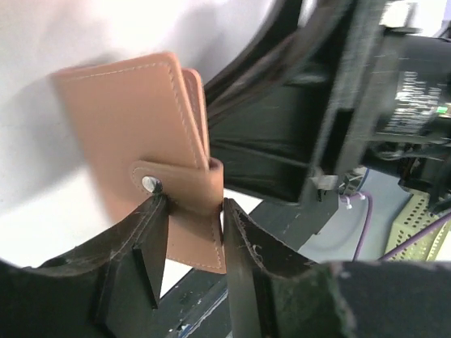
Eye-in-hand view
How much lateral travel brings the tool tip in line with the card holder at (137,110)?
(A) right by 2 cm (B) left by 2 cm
B
